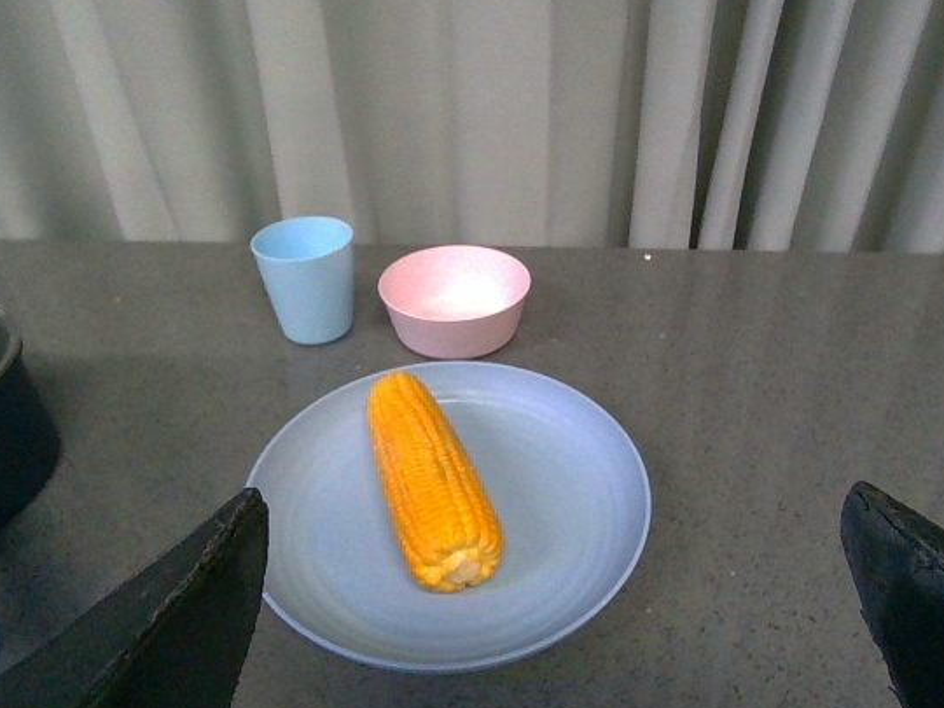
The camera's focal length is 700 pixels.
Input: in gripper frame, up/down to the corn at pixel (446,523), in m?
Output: down 0.177
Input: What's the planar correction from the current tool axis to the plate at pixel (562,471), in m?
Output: right 0.032, down 0.210
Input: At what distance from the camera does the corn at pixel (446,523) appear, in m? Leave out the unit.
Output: 0.343
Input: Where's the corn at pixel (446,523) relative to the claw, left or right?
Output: left
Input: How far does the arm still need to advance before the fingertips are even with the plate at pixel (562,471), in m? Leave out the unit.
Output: 0.258
